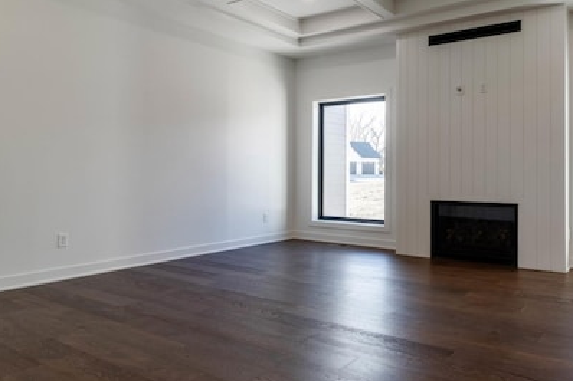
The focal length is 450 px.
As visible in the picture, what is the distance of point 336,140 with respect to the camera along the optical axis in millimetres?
6682

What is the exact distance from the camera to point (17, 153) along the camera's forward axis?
13.7 ft

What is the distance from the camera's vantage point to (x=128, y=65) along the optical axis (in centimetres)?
492

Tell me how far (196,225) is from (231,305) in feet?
7.46

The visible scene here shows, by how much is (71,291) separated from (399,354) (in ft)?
9.47

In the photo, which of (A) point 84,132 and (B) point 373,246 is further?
(B) point 373,246

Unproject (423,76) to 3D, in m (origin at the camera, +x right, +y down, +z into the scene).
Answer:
(1.67, -1.37, 5.21)

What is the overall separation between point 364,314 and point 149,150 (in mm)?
3129

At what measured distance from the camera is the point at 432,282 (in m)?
4.03

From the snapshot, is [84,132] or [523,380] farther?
[84,132]

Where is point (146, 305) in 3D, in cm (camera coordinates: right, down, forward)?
(-104, 86, 356)

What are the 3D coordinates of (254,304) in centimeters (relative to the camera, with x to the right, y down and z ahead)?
(-23, 86, 349)

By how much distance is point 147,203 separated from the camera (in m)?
5.13

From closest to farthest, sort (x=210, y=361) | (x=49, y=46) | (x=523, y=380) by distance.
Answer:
(x=523, y=380), (x=210, y=361), (x=49, y=46)

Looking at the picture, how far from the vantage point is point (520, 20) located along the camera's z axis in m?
4.46

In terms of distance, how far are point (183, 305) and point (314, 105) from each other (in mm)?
3942

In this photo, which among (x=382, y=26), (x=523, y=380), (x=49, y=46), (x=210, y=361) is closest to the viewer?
(x=523, y=380)

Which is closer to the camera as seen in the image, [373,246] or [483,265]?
[483,265]

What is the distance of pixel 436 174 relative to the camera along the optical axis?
16.9ft

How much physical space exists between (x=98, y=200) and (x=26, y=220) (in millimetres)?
655

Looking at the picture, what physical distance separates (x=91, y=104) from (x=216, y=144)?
61.5 inches

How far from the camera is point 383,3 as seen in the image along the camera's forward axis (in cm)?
469

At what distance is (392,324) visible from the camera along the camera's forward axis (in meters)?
2.94
